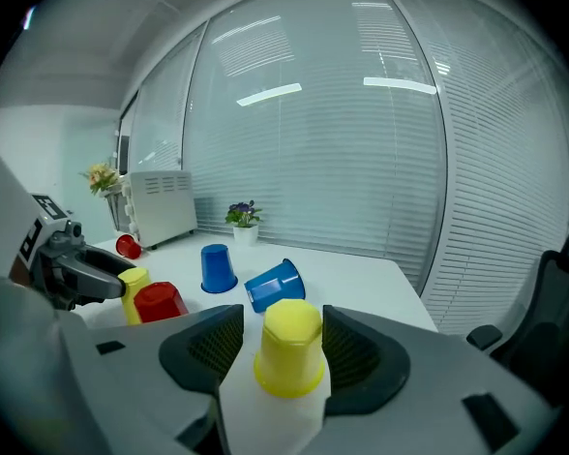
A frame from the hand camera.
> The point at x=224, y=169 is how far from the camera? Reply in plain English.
About 57 cm.
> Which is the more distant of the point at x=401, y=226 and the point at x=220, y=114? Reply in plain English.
I think the point at x=220, y=114.
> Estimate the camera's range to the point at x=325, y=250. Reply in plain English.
Somewhere near 47 cm.
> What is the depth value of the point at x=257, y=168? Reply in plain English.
Somewhere near 52 cm.
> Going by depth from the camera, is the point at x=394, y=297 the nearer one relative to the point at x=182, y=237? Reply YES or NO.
YES.
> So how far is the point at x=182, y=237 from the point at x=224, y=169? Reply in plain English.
Around 34 cm, point to point.
